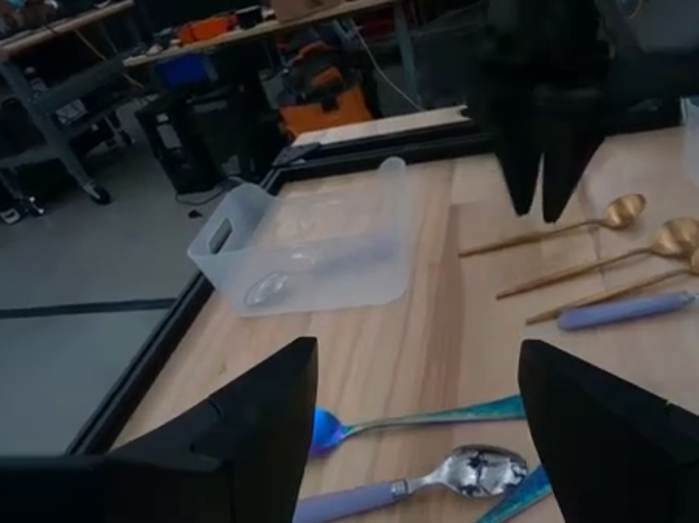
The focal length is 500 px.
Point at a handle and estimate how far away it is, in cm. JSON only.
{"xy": [581, 318], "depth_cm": 38.0}
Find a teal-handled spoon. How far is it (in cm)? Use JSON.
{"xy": [505, 408], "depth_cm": 33.7}
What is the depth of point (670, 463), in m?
0.061
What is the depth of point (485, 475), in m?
0.300
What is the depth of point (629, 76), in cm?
23.4
